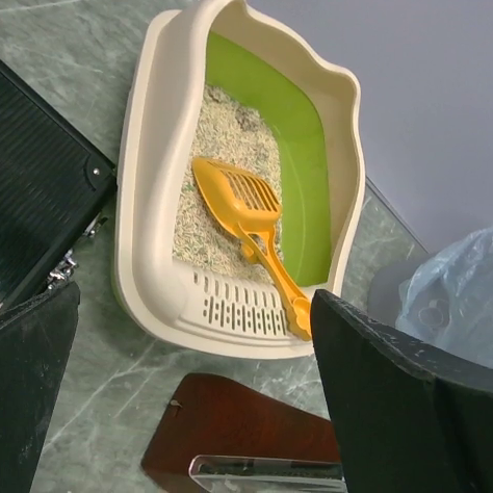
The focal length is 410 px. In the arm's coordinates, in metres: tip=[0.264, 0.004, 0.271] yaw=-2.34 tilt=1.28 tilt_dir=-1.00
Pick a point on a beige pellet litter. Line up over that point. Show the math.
Beige pellet litter: at (233, 134)
Spot straight below the gripper: (39, 334)
Gap right in the picture ≈ 0.214 m
Gap up in the picture ≈ 0.274 m
Picture right, in the arm's axes = (cos(yaw), sin(yaw)) = (cos(-2.34), sin(-2.34)) = (-0.696, -0.718)
Picture up, in the arm's axes = (-sin(yaw), cos(yaw)) = (0.718, -0.696)
Move = gap right * picture right + gap up * picture up = 0.214 * (-0.696, -0.718) + 0.274 * (0.718, -0.696) = (0.048, -0.344) m
Target = tip + move = (0.264, 0.004) + (0.048, -0.344) = (0.312, -0.340) m
Distance to move = sqrt(0.048^2 + (-0.344)^2) = 0.347 m
Lined up before moving (within 0.02 m)? 0.347 >= 0.02, so no
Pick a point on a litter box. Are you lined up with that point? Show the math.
Litter box: at (216, 43)
Spot straight below the gripper: (39, 334)
Gap right in the picture ≈ 0.143 m
Gap up in the picture ≈ 0.341 m
Picture right, in the arm's axes = (cos(yaw), sin(yaw)) = (cos(-2.34), sin(-2.34)) = (-0.696, -0.718)
Picture up, in the arm's axes = (-sin(yaw), cos(yaw)) = (0.718, -0.696)
Move = gap right * picture right + gap up * picture up = 0.143 * (-0.696, -0.718) + 0.341 * (0.718, -0.696) = (0.145, -0.340) m
Target = tip + move = (0.264, 0.004) + (0.145, -0.340) = (0.409, -0.336) m
Distance to move = sqrt(0.145^2 + (-0.340)^2) = 0.370 m
Lined up (within 0.02 m)? 0.370 >= 0.02, so no
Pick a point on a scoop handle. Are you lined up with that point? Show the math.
Scoop handle: at (297, 305)
Spot straight below the gripper: (39, 334)
Gap right in the picture ≈ 0.238 m
Gap up in the picture ≈ 0.044 m
Picture right, in the arm's axes = (cos(yaw), sin(yaw)) = (cos(-2.34), sin(-2.34)) = (-0.696, -0.718)
Picture up, in the arm's axes = (-sin(yaw), cos(yaw)) = (0.718, -0.696)
Move = gap right * picture right + gap up * picture up = 0.238 * (-0.696, -0.718) + 0.044 * (0.718, -0.696) = (-0.134, -0.202) m
Target = tip + move = (0.264, 0.004) + (-0.134, -0.202) = (0.130, -0.198) m
Distance to move = sqrt((-0.134)^2 + (-0.202)^2) = 0.242 m
Lined up (within 0.02 m)? 0.242 >= 0.02, so no
